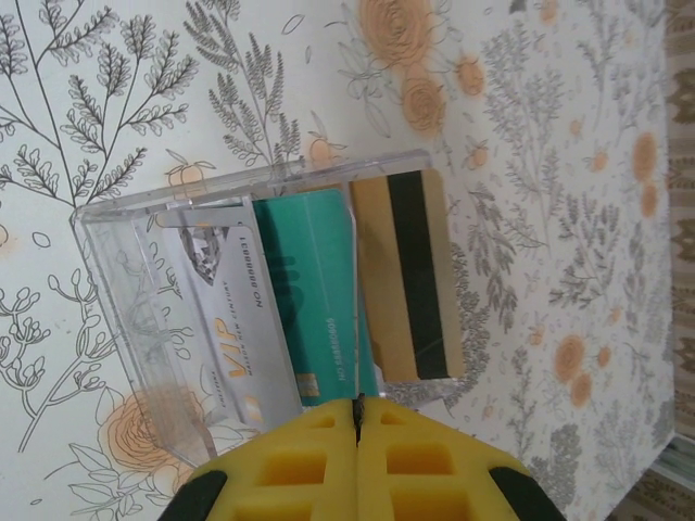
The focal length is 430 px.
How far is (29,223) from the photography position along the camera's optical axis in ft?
0.482

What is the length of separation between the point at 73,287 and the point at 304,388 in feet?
0.314

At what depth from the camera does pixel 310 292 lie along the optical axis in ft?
0.513

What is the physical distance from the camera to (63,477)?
165mm

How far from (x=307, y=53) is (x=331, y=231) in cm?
9.4

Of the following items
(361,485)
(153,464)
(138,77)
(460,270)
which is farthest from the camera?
(460,270)

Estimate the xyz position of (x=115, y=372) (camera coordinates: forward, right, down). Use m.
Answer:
(0.168, -0.094, 0.045)

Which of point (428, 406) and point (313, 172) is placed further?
point (428, 406)

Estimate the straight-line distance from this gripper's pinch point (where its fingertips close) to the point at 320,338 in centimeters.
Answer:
7.0

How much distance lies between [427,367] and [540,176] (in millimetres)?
178

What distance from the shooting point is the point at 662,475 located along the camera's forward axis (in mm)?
516

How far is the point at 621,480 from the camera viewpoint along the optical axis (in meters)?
0.429

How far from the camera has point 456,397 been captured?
0.277 m

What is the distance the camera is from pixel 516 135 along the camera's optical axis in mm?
268

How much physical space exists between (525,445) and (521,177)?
8.12 inches

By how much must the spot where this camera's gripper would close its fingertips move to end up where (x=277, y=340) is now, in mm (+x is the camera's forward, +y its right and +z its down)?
(49, -26, -9)

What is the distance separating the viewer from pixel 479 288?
0.272 m

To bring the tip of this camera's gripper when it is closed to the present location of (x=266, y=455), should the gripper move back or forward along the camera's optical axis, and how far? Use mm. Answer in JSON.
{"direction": "back", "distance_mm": 24}

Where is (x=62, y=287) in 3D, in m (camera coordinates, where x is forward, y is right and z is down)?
(0.155, -0.106, 0.010)

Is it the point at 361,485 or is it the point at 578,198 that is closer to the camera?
the point at 361,485

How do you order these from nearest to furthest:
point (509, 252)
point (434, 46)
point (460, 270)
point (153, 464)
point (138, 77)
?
point (138, 77) → point (153, 464) → point (434, 46) → point (460, 270) → point (509, 252)

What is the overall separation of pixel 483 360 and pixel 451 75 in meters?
0.181

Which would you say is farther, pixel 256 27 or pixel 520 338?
pixel 520 338

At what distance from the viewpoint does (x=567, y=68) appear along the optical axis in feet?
0.930

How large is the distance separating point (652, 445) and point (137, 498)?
20.08 inches

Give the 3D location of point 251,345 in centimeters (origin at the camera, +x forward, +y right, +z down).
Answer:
(15.3, -3.6, 3.1)

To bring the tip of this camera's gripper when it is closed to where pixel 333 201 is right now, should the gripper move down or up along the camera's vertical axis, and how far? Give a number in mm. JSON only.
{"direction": "up", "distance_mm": 56}
